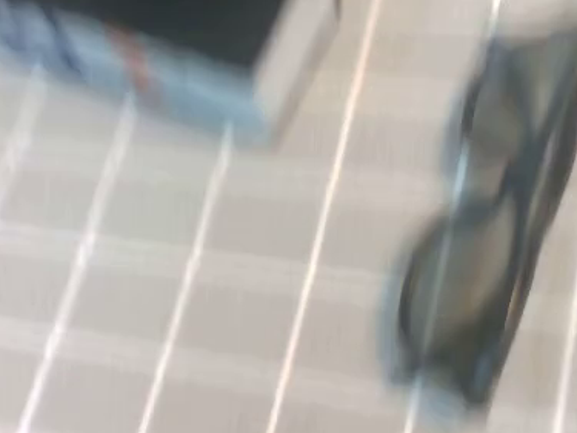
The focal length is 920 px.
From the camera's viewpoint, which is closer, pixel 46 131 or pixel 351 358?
pixel 351 358

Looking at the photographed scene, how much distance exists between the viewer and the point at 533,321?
330 mm

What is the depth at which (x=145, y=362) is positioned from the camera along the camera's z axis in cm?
35.8

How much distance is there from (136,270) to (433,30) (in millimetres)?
161

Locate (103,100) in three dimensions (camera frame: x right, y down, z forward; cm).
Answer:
(-8.3, -5.2, 42.3)

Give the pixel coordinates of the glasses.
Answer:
[486,225]

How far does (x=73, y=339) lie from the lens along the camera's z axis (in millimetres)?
370

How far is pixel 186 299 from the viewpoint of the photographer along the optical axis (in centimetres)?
36.7

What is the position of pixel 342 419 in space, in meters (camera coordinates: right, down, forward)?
(0.019, 0.073, 0.328)

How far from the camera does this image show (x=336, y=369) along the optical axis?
339 millimetres

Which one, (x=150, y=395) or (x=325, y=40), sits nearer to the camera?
(x=150, y=395)

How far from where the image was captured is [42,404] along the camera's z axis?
0.359 meters

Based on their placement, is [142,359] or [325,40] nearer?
[142,359]

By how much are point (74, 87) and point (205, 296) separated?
5.01 inches

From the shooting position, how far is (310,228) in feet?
1.213

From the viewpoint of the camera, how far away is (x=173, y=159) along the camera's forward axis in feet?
1.308

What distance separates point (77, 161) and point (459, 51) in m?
0.171

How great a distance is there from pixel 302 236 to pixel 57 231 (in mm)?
108
